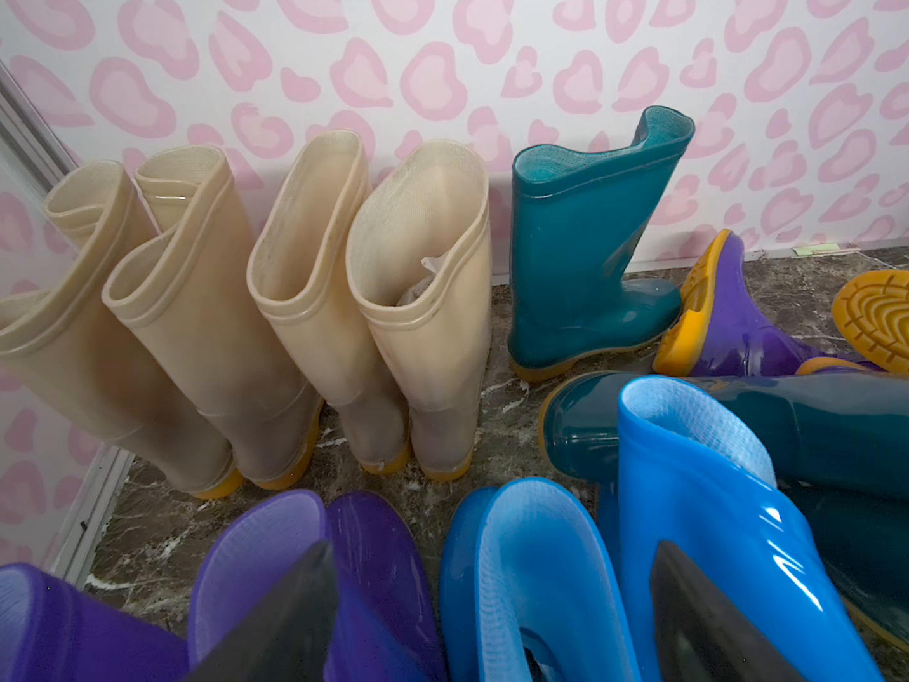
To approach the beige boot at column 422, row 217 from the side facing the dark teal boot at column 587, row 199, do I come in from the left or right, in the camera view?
Right
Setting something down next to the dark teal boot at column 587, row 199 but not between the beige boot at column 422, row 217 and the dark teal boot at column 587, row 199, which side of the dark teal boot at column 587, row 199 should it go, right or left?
Right
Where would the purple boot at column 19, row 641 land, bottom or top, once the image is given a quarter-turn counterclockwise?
Bottom
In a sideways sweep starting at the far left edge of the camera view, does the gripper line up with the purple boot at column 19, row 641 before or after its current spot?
Before
